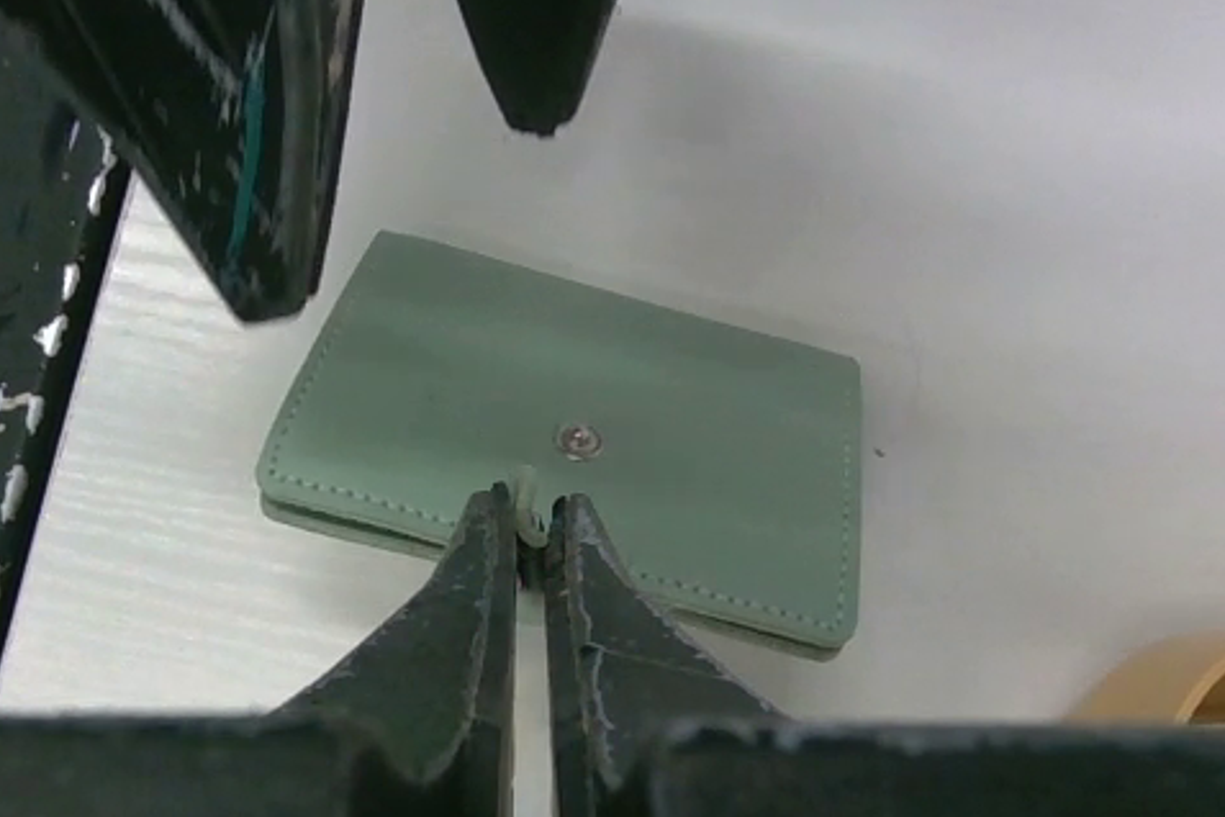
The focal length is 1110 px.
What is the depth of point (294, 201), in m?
0.138
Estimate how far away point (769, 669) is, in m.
0.228
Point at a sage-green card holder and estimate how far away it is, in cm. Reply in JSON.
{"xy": [486, 373], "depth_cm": 20.5}
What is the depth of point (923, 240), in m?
0.254
